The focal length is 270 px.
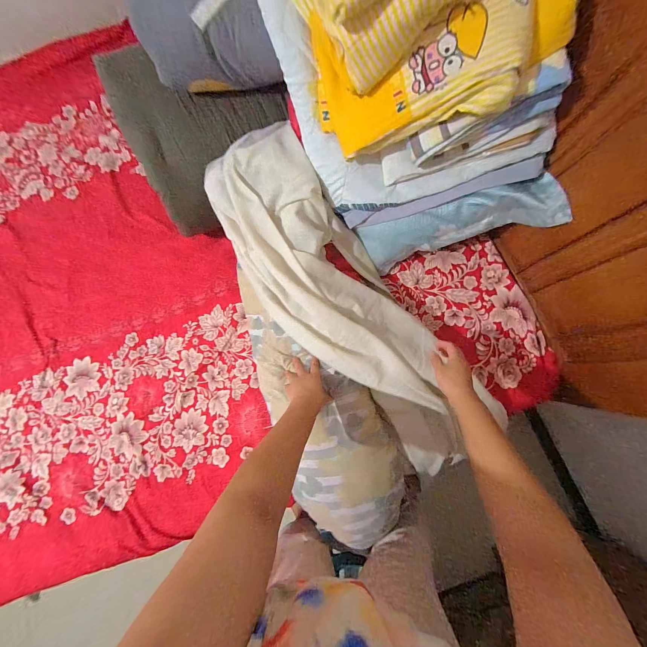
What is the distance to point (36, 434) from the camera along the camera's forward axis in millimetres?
821

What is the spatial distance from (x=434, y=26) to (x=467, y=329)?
60.3 centimetres

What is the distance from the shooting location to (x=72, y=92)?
0.983 meters

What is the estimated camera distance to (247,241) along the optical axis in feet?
2.050

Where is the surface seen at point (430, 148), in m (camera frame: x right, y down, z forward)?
(0.190, -0.312, 0.484)

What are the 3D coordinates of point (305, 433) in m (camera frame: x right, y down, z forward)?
(-0.031, 0.191, 0.473)

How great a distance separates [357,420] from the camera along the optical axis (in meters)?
0.628

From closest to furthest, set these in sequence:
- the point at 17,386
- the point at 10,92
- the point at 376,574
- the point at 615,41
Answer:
the point at 615,41 < the point at 376,574 < the point at 17,386 < the point at 10,92

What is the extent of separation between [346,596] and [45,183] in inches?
55.64

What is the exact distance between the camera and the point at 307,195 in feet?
1.971

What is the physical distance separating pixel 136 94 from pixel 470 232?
0.805m

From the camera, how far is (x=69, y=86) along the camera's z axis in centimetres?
97.5

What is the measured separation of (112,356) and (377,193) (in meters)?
0.902

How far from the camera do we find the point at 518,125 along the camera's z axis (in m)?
0.469

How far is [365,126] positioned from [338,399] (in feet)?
1.789

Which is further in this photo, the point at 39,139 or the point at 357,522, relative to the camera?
the point at 39,139

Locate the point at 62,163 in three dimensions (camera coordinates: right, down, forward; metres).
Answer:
(-0.915, -0.561, 0.952)

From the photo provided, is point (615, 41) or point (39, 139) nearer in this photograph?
point (615, 41)

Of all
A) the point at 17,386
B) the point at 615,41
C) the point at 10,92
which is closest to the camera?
the point at 615,41

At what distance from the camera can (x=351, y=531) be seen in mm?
662

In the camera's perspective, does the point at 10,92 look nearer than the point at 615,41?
No

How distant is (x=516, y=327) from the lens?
704 millimetres

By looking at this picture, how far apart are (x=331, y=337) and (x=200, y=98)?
0.630 metres
